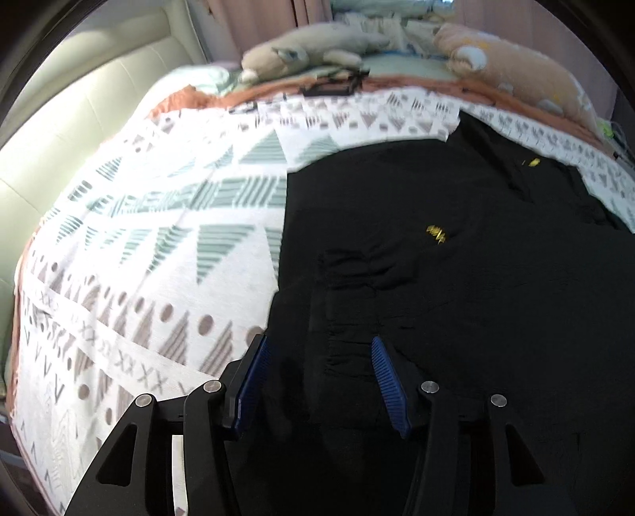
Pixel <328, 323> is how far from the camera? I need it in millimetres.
approximately 146 millimetres
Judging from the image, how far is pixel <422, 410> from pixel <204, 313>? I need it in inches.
approximately 7.1 inches
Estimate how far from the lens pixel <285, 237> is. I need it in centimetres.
approximately 20.1 centimetres
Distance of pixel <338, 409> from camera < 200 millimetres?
yes
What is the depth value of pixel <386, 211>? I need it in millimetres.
approximately 196 millimetres
